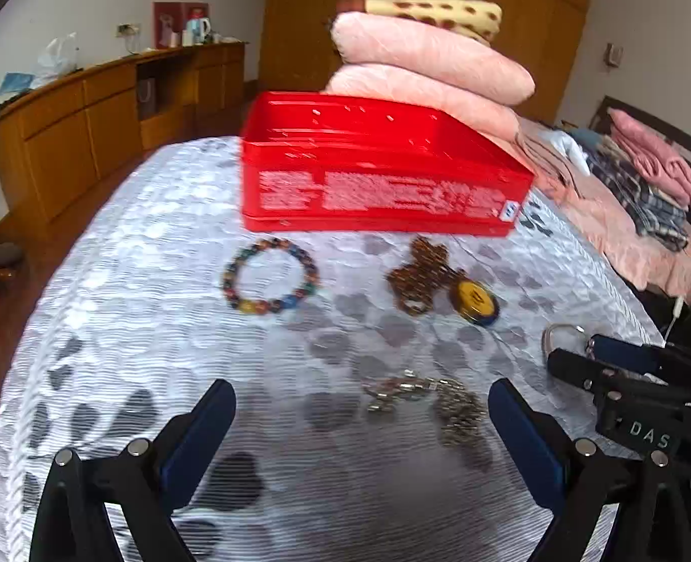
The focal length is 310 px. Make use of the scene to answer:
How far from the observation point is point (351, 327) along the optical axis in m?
0.172

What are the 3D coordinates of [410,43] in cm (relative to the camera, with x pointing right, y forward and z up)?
(17.7, 71.0, 71.0)

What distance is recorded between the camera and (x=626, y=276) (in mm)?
760

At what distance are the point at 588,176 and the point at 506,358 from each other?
1122mm

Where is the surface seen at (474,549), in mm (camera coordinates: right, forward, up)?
(53, 85, -113)

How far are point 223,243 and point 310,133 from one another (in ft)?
0.814

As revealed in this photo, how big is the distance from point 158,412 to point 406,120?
43.7 centimetres

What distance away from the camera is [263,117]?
1.065 ft

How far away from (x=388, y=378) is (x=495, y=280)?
0.128 metres

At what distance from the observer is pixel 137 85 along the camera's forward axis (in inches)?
47.20

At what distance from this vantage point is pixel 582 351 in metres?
0.174

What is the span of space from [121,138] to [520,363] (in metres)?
1.883

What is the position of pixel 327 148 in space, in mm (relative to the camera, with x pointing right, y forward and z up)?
(-12, 189, 86)

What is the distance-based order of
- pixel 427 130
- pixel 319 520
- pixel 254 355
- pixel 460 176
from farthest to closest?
pixel 427 130
pixel 460 176
pixel 254 355
pixel 319 520

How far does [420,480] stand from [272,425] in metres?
0.069

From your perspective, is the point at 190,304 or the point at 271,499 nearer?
the point at 271,499

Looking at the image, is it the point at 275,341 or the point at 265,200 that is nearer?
the point at 275,341

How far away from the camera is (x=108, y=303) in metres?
0.157

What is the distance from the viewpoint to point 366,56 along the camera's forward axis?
0.780 metres

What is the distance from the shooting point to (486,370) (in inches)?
6.26

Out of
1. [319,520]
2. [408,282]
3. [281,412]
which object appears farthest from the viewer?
[408,282]

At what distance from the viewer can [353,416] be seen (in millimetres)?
132

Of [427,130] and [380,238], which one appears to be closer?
[380,238]
